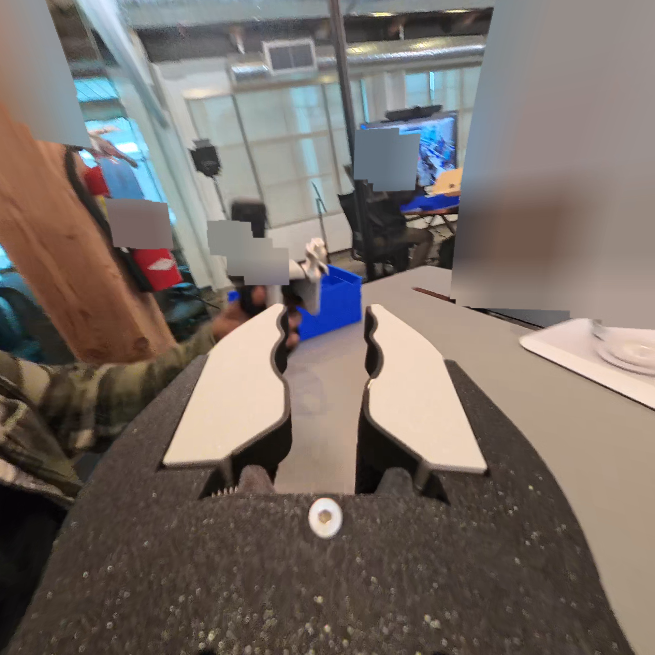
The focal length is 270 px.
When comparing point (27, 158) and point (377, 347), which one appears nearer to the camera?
point (377, 347)

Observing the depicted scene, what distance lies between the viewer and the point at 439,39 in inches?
163.53

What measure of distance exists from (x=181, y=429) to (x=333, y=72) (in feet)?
18.25

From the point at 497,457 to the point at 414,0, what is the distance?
15.351 feet

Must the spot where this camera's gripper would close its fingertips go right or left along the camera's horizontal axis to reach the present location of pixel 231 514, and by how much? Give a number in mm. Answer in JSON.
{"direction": "left", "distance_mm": 17}

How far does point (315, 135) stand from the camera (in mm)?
4815

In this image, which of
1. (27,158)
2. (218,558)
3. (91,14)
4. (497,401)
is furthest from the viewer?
(91,14)

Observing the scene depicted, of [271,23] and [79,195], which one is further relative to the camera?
[271,23]

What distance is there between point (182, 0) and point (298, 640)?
12.275 ft

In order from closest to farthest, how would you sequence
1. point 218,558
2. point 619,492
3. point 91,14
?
point 218,558
point 619,492
point 91,14

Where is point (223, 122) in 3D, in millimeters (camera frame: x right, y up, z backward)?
(-1632, 3213, -4303)

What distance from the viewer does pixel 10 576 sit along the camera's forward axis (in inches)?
8.42

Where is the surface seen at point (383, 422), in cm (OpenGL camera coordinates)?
(1.4, -2.5, -7.1)

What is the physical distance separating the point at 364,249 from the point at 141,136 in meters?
4.16

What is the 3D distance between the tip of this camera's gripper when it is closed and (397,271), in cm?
284.7

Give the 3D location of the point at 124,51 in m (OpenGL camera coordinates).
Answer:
(-1.633, 2.220, -2.209)

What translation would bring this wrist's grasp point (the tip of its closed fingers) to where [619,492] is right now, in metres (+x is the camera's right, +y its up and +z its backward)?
(0.242, -0.146, -0.084)

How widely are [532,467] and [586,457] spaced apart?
0.29 metres

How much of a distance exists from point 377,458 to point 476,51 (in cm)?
673.8

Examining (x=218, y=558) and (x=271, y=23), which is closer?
(x=218, y=558)

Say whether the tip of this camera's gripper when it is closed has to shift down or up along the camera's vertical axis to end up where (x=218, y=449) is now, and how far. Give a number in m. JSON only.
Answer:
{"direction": "down", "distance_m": 0.038}

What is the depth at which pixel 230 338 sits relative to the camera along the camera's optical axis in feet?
0.33

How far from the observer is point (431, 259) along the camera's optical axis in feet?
12.51

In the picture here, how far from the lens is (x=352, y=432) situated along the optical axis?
0.34 meters

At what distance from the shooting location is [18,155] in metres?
0.54

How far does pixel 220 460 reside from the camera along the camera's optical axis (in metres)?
0.06

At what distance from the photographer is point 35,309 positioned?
100.98 inches
